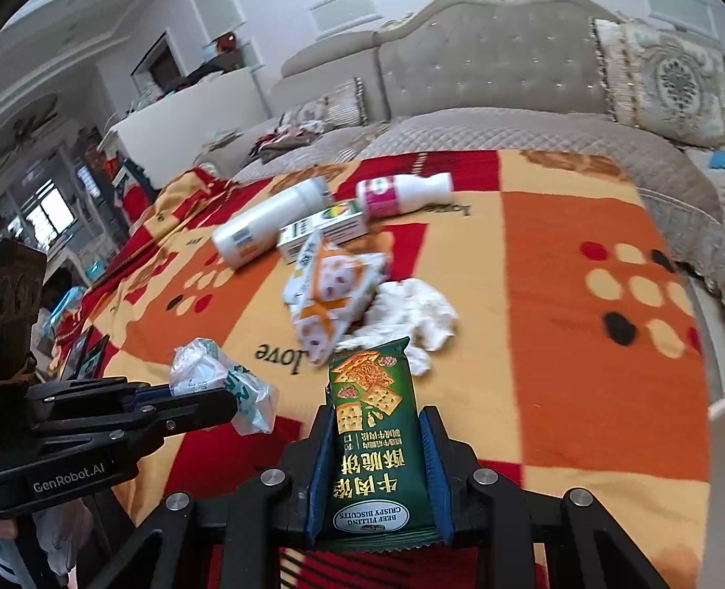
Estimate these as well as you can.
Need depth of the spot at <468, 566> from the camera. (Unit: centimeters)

It's roughly 10.7cm from the lens.

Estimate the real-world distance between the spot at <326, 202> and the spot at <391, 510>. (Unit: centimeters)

Straight line: 38.7cm.

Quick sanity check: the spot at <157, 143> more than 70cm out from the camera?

yes

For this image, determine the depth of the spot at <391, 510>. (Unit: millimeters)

Close to 80mm.

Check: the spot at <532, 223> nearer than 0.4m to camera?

yes

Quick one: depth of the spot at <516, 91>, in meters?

1.111m, roughly.

